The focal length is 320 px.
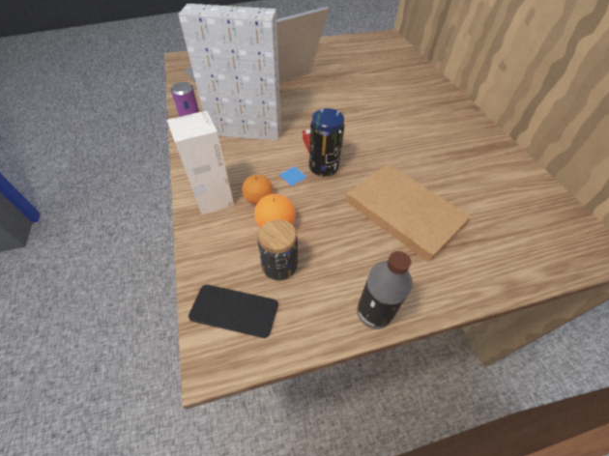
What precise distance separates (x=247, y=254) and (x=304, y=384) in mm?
741

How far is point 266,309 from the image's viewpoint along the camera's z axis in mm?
568

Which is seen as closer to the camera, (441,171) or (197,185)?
(197,185)

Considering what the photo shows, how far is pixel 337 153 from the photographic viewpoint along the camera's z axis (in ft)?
2.419

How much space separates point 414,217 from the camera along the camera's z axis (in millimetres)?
678

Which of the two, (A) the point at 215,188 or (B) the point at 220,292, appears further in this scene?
(A) the point at 215,188

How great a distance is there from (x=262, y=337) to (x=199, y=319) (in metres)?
0.115

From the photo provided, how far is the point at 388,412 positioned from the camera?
1.119 metres

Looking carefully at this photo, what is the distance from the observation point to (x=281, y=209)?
2.057ft

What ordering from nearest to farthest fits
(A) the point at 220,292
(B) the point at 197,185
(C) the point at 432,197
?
(A) the point at 220,292
(B) the point at 197,185
(C) the point at 432,197

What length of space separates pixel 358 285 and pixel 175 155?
0.568 meters

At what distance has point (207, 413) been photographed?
110.4 cm

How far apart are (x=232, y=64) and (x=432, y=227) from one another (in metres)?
0.562

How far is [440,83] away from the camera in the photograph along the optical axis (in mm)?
1070

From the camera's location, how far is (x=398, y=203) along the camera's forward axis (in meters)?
0.702

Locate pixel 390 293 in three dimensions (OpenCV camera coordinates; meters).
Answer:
(0.122, 0.093, 0.458)

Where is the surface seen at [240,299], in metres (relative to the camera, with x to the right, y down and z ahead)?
(-0.116, 0.129, 0.579)

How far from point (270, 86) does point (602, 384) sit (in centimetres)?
155.4

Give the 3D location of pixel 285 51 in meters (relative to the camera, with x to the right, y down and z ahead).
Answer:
(-0.055, -0.515, 0.939)

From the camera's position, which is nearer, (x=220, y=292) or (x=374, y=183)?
(x=220, y=292)

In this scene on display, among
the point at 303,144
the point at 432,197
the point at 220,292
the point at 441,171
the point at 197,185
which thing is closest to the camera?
the point at 220,292

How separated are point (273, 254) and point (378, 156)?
0.449 meters

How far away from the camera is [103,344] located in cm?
123.6
